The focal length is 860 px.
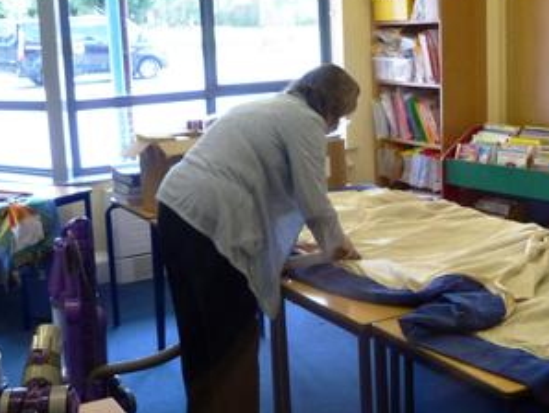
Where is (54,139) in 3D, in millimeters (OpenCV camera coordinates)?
(-1290, -395, 5013)

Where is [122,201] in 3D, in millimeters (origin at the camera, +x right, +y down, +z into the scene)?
(-745, -24, 4202)

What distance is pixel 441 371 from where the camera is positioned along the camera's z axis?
211 cm

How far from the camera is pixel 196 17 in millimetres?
5339

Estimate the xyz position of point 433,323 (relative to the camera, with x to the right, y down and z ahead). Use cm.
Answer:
(41, 30, 219)

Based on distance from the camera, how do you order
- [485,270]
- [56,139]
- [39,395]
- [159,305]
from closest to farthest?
[39,395], [485,270], [159,305], [56,139]

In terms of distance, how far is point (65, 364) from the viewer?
2910mm

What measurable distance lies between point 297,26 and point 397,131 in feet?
3.14

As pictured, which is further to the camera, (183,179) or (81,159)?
(81,159)

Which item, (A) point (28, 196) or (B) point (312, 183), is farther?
(A) point (28, 196)

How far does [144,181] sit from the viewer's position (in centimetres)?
405

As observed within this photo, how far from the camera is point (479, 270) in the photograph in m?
2.52

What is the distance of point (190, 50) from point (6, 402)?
4.02 meters

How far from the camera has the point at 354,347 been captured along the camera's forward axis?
3961mm

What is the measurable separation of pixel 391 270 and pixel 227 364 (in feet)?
2.01

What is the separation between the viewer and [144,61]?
529 cm

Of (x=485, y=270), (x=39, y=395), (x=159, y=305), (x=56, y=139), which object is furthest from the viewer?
(x=56, y=139)

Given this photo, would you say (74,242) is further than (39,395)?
Yes

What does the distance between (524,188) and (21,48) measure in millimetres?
3108

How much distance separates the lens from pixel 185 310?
2720 mm

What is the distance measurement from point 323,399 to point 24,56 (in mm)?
3020

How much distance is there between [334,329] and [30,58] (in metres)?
2.56

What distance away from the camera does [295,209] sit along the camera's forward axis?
109 inches
